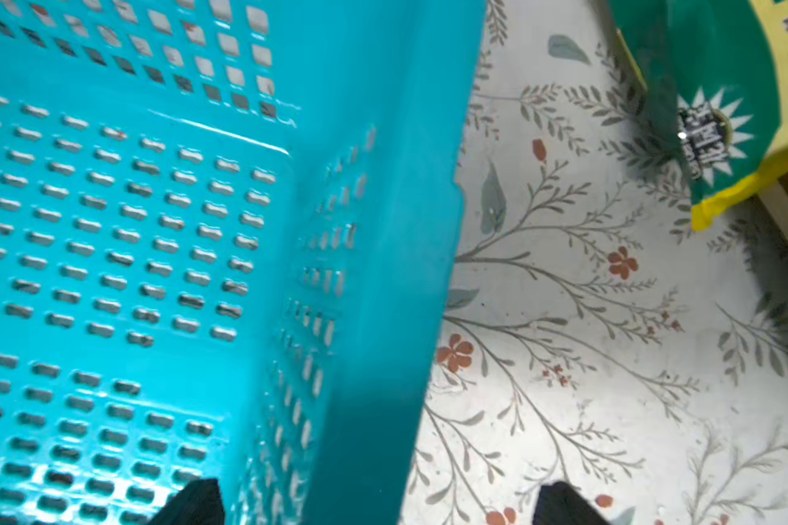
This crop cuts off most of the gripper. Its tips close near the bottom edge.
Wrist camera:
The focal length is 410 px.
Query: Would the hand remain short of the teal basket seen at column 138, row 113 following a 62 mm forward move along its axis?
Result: yes
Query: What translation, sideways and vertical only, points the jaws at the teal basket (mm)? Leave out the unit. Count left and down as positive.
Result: (+98, -67)
